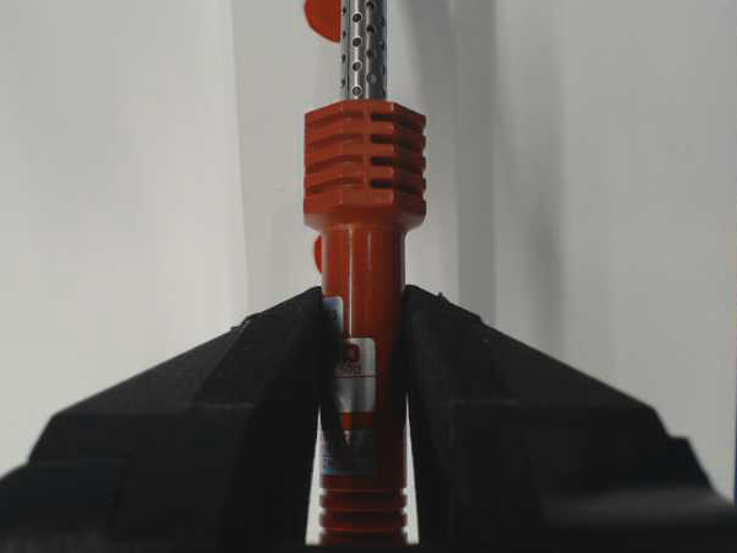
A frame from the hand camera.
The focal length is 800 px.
Prompt: Between pixel (202, 146) and pixel (370, 506), what's closest to the camera?
Response: Pixel (370, 506)

Prompt: Distance of the pen-shaped soldering iron located at (362, 345) from the lens?
Response: 14.9 cm

Prompt: distance camera pixel (536, 10)
Response: 21.3 cm

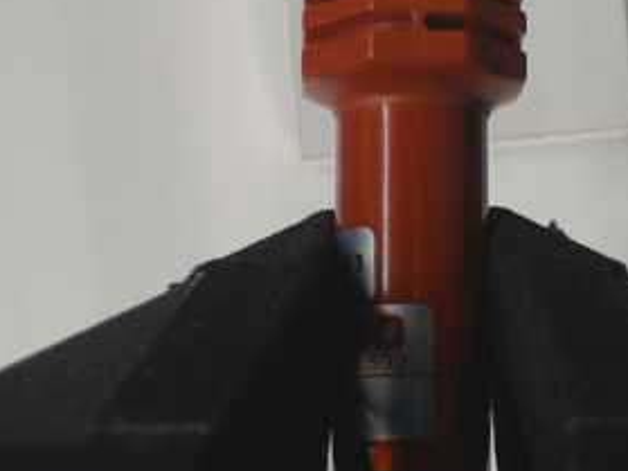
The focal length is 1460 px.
Prompt: Between pixel (399, 431) and pixel (187, 163), what's closest to the camera?
Response: Pixel (399, 431)

Prompt: Distance of the soldering iron located at (413, 163) from the lens?
Response: 15.1 cm

Prompt: distance camera pixel (464, 192)
Response: 15.2 cm

